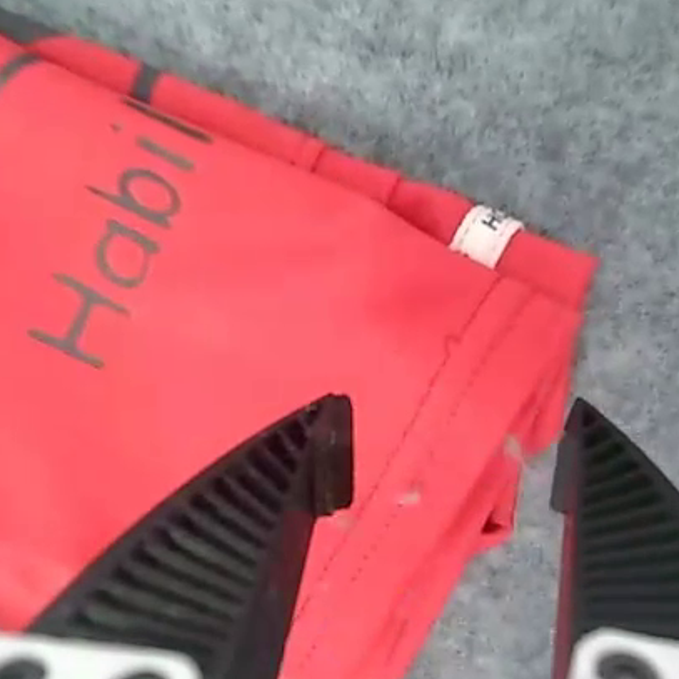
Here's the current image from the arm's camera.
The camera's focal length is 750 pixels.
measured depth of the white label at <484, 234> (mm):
160
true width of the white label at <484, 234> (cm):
1
